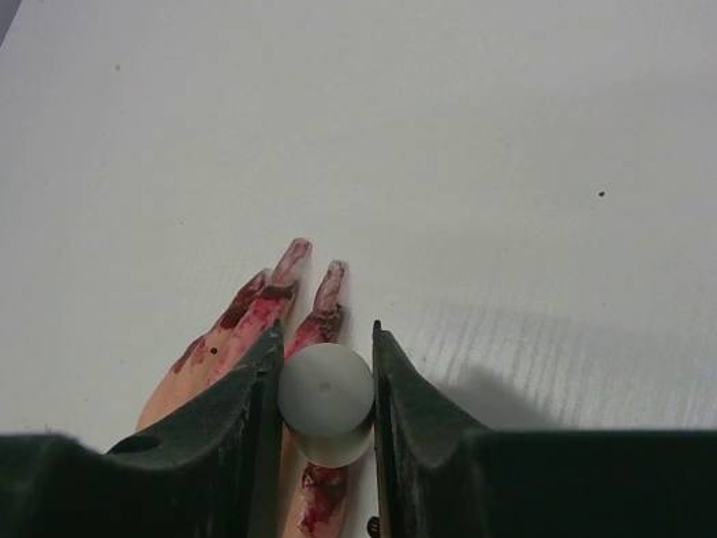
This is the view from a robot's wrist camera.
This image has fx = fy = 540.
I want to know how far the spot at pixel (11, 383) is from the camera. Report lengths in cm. 31.0 centimeters from the camera.
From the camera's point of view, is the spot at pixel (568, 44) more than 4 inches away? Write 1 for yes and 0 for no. 1
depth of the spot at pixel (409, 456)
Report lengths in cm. Somewhere near 6.6 centimeters.
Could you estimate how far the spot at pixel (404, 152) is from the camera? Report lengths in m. Somewhere near 0.211 meters.
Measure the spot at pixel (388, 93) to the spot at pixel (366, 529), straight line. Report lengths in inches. That's roughly 6.6 inches.
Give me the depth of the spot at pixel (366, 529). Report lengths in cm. It's roughly 17.2 centimeters from the lens.
